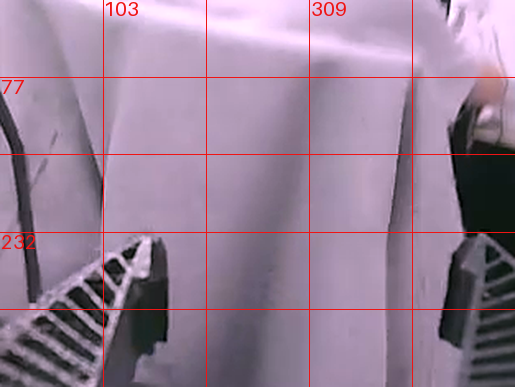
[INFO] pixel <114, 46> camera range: 24 inches
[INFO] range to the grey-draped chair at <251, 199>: 23 inches
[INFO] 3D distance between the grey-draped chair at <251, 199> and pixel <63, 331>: 19 inches
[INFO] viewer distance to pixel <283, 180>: 23 inches
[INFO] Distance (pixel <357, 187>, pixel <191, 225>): 5 inches
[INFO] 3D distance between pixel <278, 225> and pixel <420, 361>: 6 inches
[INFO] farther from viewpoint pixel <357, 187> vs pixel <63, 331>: pixel <357, 187>
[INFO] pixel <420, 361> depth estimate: 23 inches
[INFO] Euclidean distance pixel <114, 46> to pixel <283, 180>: 7 inches
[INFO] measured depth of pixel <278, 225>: 23 inches
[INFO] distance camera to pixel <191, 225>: 23 inches
